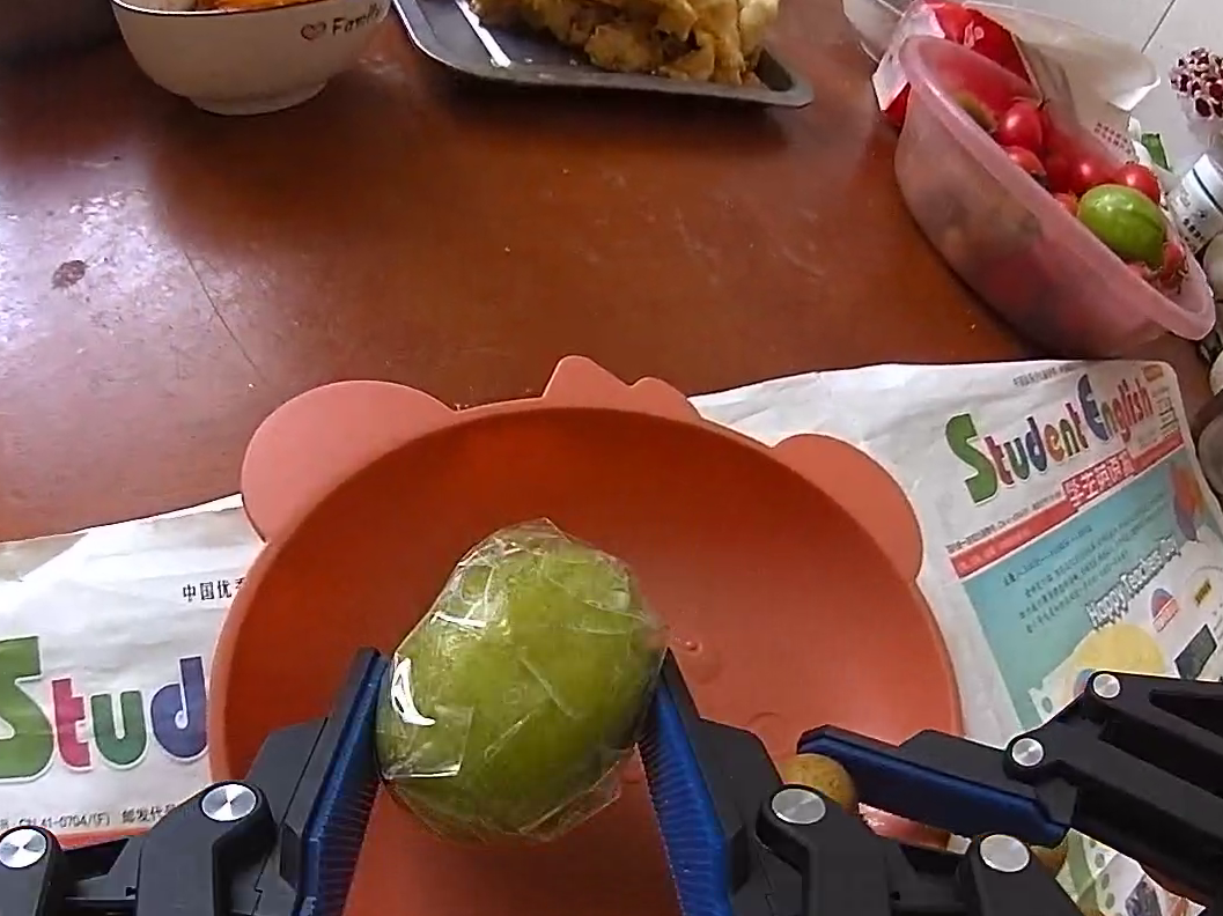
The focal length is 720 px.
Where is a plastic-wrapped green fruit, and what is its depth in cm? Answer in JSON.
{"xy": [517, 682], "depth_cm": 9.7}
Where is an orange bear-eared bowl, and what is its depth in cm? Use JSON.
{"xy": [743, 503], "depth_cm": 16.2}
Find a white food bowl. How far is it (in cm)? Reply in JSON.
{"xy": [257, 23], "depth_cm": 18.5}
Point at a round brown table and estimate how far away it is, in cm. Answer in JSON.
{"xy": [280, 260], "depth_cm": 20.1}
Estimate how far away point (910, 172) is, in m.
0.272
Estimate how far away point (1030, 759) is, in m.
0.104
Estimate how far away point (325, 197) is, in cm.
21.8
